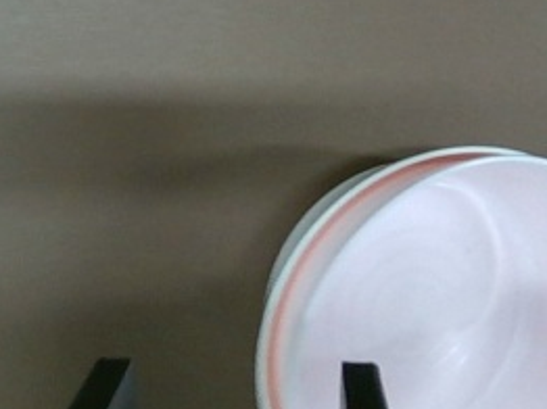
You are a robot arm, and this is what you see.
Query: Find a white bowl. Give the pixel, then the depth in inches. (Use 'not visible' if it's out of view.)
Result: x=287, y=362, 9 inches
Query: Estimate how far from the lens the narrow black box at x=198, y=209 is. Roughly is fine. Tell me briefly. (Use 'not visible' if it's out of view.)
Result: not visible
